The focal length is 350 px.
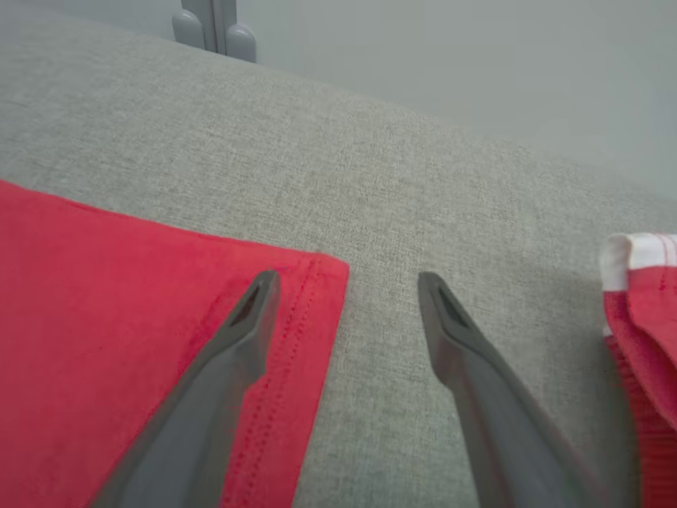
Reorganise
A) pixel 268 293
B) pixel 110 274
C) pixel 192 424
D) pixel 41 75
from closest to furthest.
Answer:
pixel 192 424
pixel 268 293
pixel 110 274
pixel 41 75

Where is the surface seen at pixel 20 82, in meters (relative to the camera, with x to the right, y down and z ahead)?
(-0.152, -0.082, 0.158)

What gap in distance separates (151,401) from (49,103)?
5.78 inches

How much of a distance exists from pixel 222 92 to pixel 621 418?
23.8 cm

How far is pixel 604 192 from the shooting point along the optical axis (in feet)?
0.73

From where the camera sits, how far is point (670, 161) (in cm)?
51.8

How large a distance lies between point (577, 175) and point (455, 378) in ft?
0.69

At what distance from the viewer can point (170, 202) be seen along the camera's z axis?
0.455 feet

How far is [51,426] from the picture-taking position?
3.66 inches

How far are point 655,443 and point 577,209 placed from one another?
0.439ft

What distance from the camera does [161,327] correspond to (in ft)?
0.37

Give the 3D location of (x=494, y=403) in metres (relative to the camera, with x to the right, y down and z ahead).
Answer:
(0.030, 0.029, 0.067)

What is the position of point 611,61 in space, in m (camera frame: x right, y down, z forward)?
(0.342, -0.240, 0.422)

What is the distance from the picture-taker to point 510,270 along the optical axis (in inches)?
6.41

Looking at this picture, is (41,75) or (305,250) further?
(41,75)

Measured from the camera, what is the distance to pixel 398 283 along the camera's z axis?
14.4 cm

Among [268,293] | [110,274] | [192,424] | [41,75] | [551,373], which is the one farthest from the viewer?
[41,75]

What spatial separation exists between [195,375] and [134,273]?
0.07 metres

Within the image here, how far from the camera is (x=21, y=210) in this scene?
0.12 meters

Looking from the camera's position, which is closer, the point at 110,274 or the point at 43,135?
the point at 110,274

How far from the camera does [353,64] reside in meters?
0.48

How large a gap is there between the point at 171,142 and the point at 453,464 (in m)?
0.17

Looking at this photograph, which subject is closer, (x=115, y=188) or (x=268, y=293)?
(x=268, y=293)
